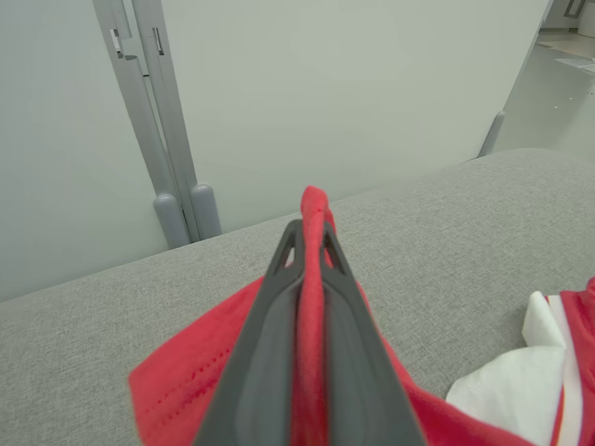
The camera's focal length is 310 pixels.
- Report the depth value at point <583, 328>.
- 19.1 cm
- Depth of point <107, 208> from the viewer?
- 50.2 cm
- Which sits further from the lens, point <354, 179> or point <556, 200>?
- point <354, 179>
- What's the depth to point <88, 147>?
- 43.4 cm
